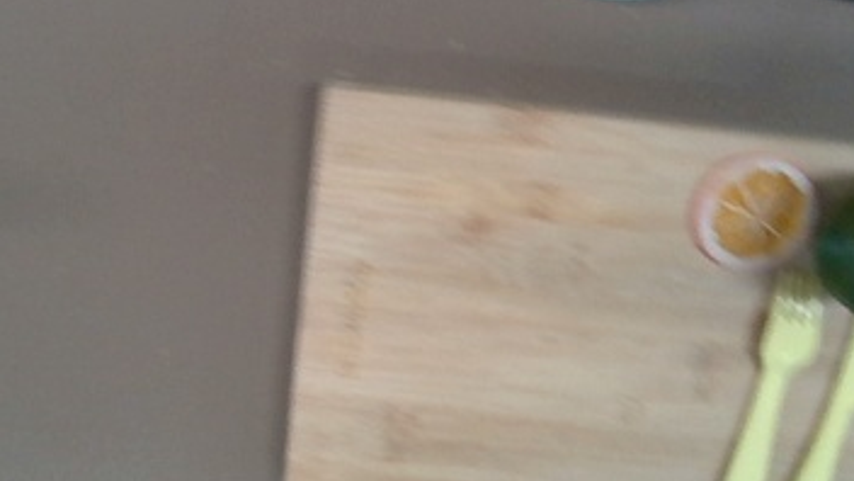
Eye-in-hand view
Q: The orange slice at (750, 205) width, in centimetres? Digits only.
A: 5.9
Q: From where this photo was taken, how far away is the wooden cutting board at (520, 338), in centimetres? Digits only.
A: 48.8
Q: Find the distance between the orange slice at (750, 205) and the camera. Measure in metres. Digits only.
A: 0.456
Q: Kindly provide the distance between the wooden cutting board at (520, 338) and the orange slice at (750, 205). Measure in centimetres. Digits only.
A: 13.2
